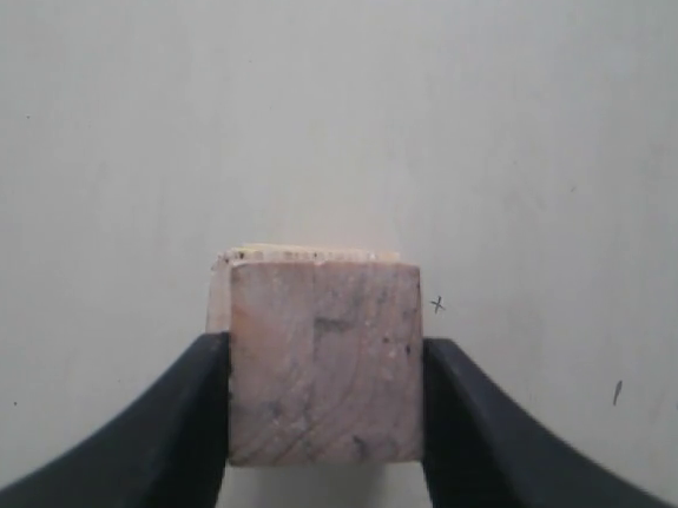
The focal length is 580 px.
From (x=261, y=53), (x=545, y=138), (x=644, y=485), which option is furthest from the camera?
(x=261, y=53)

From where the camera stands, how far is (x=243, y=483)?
0.225 feet

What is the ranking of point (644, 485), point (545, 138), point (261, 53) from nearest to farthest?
point (644, 485) < point (545, 138) < point (261, 53)

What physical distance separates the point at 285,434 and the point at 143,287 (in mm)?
307

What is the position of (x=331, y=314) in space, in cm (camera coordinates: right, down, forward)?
(-0.1, 1.2, 11.6)

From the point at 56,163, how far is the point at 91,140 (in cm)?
2.8

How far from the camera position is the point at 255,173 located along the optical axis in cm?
36.8

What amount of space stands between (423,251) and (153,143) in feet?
0.62

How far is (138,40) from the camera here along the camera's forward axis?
391 mm

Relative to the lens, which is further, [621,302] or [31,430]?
[31,430]

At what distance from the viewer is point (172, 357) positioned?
35.6 centimetres

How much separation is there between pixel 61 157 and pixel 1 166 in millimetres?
43

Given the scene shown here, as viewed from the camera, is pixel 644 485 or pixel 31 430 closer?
pixel 644 485

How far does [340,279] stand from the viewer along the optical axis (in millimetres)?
117

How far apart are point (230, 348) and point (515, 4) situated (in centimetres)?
33.4

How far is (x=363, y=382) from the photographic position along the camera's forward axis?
9.7 centimetres

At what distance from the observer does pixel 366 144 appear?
36.3cm

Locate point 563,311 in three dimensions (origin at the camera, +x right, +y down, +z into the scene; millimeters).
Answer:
(127, 32, 336)

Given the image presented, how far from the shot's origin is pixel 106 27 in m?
0.40

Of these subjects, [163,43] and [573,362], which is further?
[163,43]

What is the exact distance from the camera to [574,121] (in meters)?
0.35

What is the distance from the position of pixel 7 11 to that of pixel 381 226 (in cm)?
31.1

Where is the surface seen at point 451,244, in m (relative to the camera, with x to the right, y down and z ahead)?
(0.067, -0.006, 0.348)
